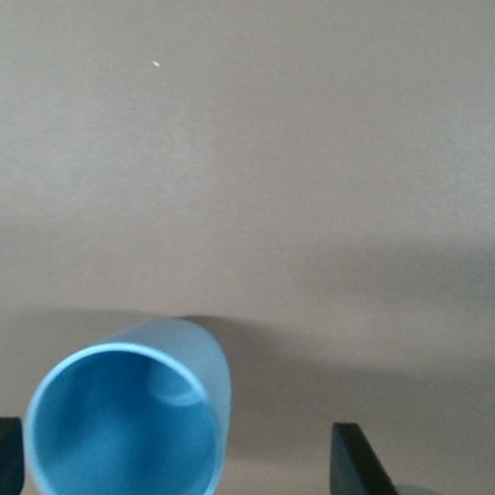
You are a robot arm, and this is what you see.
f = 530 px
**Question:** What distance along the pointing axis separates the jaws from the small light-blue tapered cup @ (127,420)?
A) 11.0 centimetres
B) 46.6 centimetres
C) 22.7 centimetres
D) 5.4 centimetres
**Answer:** A) 11.0 centimetres

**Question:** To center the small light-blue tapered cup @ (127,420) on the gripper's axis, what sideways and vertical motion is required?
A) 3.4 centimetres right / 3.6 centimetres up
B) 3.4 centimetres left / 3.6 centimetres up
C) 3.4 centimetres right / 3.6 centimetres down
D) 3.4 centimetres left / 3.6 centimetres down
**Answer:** D) 3.4 centimetres left / 3.6 centimetres down

